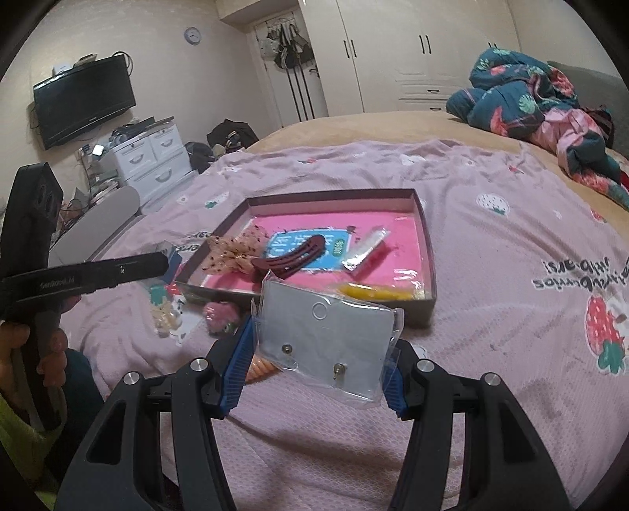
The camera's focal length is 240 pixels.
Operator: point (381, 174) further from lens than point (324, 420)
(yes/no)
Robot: yes
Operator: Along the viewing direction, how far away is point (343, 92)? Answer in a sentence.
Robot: It's 2154 mm away.
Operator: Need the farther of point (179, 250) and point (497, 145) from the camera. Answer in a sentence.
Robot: It's point (497, 145).
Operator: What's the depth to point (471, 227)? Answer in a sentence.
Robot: I'd estimate 281 mm.
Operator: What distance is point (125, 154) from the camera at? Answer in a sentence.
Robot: Its depth is about 994 mm.
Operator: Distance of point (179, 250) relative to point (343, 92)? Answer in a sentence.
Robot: I'd say 2559 mm.
